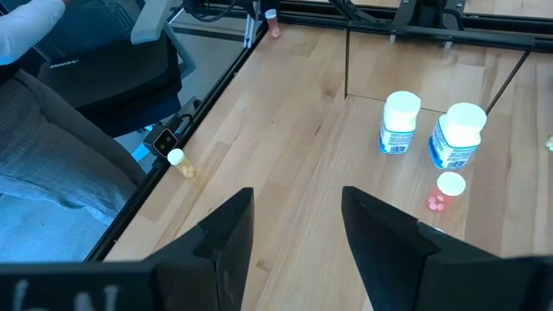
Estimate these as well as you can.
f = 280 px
Treating the image as a 2D array with row 0 at the bottom, is the white blue-labelled bottle at (402, 107) in a lower-numbered row than the small pink bottle at (450, 187)? No.
Would turning the camera to the right make the small pink bottle at (450, 187) drift toward the edge of the frame? No.
If the two vertical halves of the frame changed places, would the small pink bottle at (450, 187) be found to the right of the centre line? No.
Reading the photo as a north-up map, which of the white blue-labelled bottle at (402, 107) or the small pink bottle at (450, 187) would you reach first when walking in from its northern edge? The white blue-labelled bottle.
